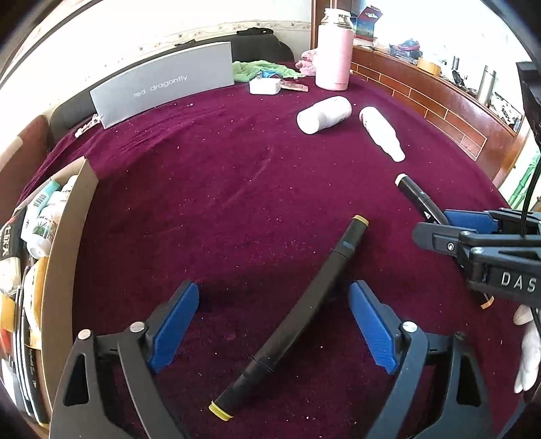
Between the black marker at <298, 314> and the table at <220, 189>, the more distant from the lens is the table.
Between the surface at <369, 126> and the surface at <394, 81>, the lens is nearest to the surface at <369, 126>.
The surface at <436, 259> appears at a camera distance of 122 mm.
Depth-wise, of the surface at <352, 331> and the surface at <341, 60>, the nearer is the surface at <352, 331>.
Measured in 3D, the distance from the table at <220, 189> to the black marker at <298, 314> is 115 mm.
